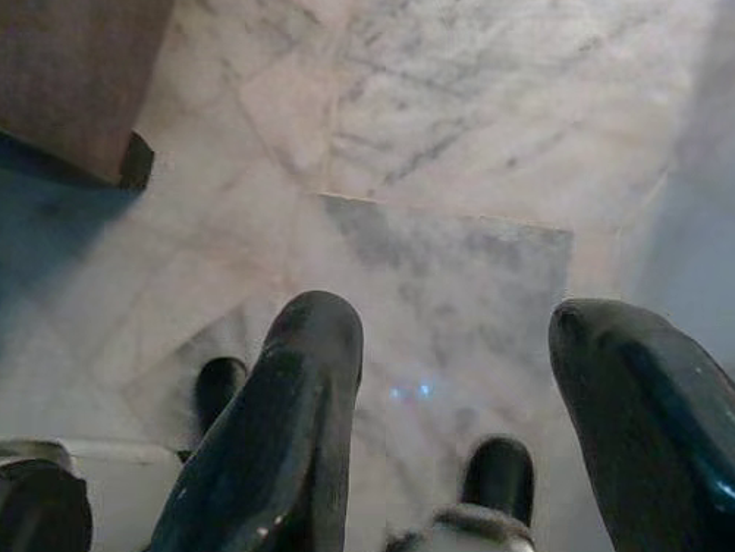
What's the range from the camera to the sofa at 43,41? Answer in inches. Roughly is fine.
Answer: Approx. 18 in.
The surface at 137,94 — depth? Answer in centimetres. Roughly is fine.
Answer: Approx. 61 cm.
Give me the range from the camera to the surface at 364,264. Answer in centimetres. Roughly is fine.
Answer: Approx. 67 cm.
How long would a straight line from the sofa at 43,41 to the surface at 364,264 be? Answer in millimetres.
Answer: Approx. 364 mm.
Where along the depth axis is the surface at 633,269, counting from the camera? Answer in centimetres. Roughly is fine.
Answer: Approx. 62 cm.
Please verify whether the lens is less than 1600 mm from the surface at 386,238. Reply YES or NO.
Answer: YES.
